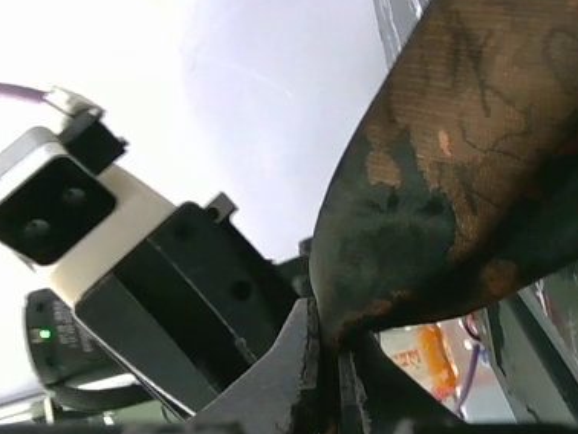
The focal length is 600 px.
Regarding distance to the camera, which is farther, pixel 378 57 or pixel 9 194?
pixel 378 57

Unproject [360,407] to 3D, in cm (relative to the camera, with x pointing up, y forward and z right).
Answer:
(-2.7, 8.2, 1.0)

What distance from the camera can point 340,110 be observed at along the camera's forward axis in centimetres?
74.0

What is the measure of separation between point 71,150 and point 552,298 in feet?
0.702

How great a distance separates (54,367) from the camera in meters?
0.306

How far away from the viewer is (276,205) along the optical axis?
800 millimetres

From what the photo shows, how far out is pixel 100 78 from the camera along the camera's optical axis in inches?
28.02

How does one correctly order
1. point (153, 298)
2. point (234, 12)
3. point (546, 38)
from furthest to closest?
point (234, 12) > point (153, 298) > point (546, 38)

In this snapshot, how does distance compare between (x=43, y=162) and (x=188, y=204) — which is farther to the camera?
(x=188, y=204)

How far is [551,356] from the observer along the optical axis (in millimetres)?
307

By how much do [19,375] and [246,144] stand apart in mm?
474

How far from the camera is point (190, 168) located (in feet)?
2.525

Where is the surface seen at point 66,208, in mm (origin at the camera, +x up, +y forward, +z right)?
(3, 234, -84)

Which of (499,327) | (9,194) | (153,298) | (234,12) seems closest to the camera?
(9,194)

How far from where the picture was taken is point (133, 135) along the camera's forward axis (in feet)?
2.445

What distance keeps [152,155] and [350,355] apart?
682 millimetres

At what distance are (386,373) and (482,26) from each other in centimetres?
5.5

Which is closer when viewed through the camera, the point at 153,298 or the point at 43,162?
the point at 43,162

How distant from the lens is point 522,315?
0.342m

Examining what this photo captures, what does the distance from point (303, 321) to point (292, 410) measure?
1.70 inches

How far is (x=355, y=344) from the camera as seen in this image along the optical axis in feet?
0.383

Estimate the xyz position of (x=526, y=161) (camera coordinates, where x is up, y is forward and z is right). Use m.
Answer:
(0.008, 0.087, 0.036)

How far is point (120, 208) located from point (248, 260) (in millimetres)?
56
